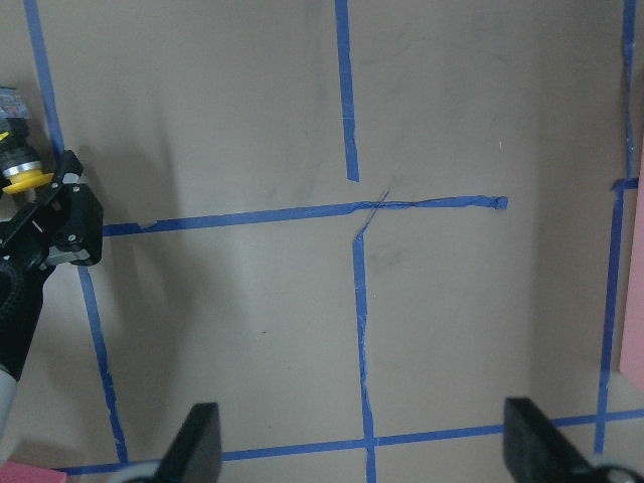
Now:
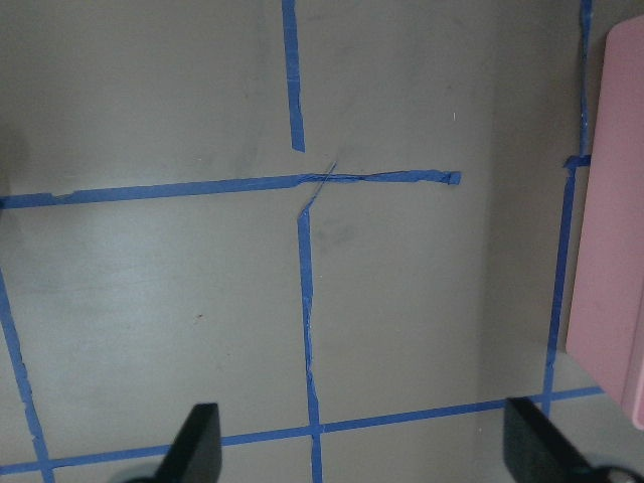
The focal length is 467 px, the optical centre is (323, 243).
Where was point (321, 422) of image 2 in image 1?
[375, 435]
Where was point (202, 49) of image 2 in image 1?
[268, 94]
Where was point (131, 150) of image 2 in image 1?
[205, 184]
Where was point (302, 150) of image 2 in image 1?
[357, 180]
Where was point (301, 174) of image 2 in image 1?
[355, 202]
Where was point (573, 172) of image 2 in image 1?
[620, 195]
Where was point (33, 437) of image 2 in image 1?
[116, 440]
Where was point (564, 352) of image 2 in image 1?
[618, 373]
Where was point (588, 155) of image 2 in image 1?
[635, 178]
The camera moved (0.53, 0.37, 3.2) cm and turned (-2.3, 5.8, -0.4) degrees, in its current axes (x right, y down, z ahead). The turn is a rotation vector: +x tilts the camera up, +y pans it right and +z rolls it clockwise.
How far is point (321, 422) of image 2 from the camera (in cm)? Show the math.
Match in image 1: (375, 435)
Lens distortion: small
With the camera's turn undone = (375, 435) rotated by (2.3, -5.8, 0.4) degrees = (326, 413)
Parallax in y = 413 − 422 = -9 px, too small to triangulate
Depth by eye ≈ 43.9 cm
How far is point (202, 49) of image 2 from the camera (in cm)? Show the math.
Match in image 1: (268, 94)
Lens distortion: small
With the camera's turn undone = (268, 94) rotated by (2.3, -5.8, 0.4) degrees = (219, 70)
Parallax in y = 70 − 49 = 21 px
Pixels from centre = 70 − 243 = -173 px
Depth = (focal length × move down − pixels from centre × move ahead) ÷ parallax = (467 × 0.37 − (-173) × 3.2) ÷ 21 = (172.79 − (-553.6)) ÷ 21 = 726.39 ÷ 21 = 34.6 cm
